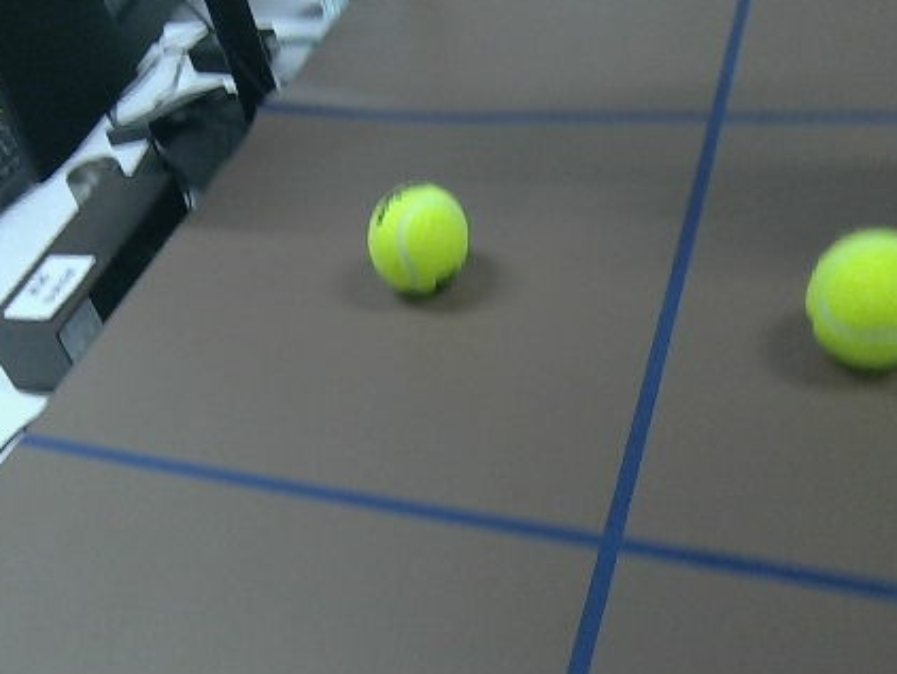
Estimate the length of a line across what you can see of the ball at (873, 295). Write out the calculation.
True size ≈ 8.0 cm
Edge pixels: (873, 228), (873, 371)
Apparent size = 371 − 228 = 143 px
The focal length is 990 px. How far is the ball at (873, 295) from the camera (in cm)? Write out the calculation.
Distance = focal length × true size ÷ apparent size = 990 × 8.0 ÷ 143 = 55.4 cm
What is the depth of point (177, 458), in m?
0.670
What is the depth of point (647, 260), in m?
0.694
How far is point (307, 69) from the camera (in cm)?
97.5
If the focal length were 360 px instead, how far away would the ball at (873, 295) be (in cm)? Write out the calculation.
Distance = focal length × true size ÷ apparent size = 360 × 8.0 ÷ 143 = 20.1 cm
